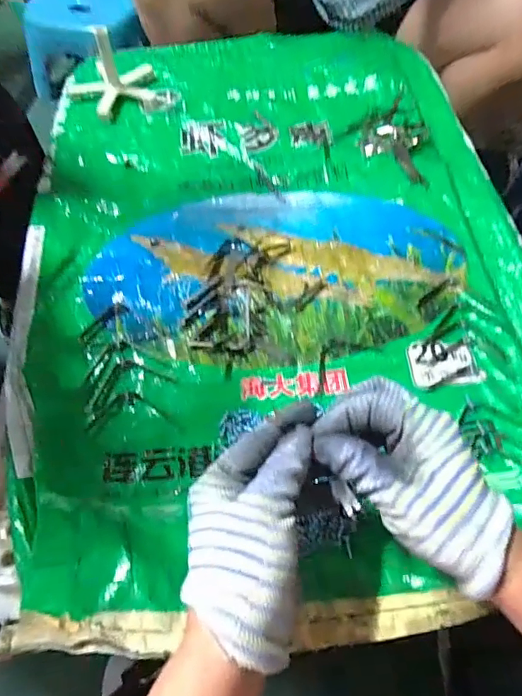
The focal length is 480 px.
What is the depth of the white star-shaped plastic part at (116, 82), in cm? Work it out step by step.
Edges: (92, 28), (156, 103)
Actual size ~ 11.8 cm
Size in the image = sqrt((156 - 92)**2 + (103 - 28)**2) = 99 px
Depth = focal length * actual size / size in the image = 480 * 11.8 / 99 = 57.2 cm
